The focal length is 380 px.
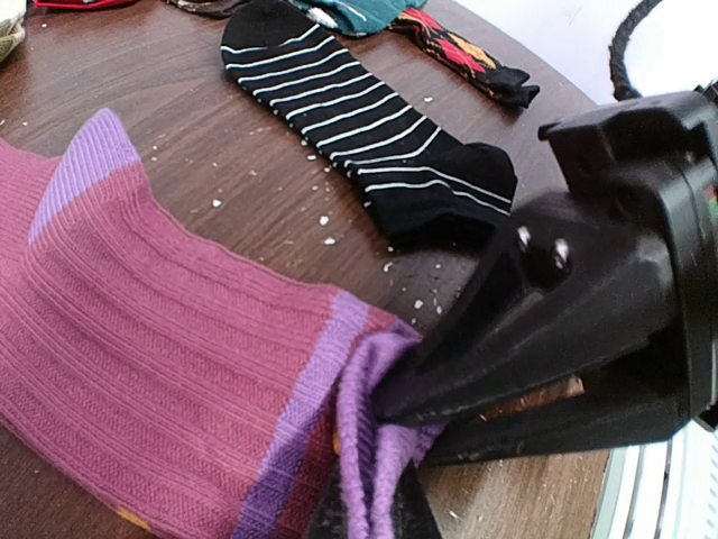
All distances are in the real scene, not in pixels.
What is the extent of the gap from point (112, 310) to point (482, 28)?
516mm

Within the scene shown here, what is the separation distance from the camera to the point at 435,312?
0.141 metres

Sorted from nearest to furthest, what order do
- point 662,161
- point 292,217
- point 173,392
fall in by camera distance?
1. point 662,161
2. point 173,392
3. point 292,217

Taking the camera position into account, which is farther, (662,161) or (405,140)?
(405,140)

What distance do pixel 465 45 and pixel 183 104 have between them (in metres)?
0.269

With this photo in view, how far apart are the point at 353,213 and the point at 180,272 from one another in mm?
74

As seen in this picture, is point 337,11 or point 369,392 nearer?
point 369,392

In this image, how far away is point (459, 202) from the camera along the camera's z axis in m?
0.164

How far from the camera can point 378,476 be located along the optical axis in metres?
0.079

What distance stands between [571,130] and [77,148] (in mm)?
145

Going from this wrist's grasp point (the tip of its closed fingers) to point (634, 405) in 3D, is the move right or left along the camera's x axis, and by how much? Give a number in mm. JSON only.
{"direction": "right", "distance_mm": 63}

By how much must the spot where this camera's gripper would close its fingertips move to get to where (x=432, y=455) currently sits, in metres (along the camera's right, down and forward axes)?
(0.016, -0.005, 0.001)

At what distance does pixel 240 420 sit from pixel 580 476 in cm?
13.5

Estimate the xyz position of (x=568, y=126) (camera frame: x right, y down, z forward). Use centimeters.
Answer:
(5.5, -4.3, 8.9)

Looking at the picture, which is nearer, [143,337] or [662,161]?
[662,161]

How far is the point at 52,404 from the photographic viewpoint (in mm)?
69

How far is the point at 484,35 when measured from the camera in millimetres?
385

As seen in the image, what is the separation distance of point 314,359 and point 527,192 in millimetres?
175

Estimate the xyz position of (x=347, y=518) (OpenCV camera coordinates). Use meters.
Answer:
(-0.004, 0.047, 0.064)

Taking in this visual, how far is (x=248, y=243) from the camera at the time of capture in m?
0.126

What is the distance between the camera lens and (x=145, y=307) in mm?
91

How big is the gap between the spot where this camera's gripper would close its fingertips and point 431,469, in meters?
0.026

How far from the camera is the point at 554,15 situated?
42.9 cm

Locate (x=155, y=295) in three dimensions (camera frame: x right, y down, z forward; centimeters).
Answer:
(-6.0, 0.4, 9.5)

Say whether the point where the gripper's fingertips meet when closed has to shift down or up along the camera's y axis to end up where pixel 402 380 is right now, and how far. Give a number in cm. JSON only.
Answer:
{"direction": "up", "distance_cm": 2.7}

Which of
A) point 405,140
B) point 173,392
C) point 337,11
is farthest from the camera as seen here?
point 337,11

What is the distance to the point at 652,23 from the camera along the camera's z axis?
358 mm
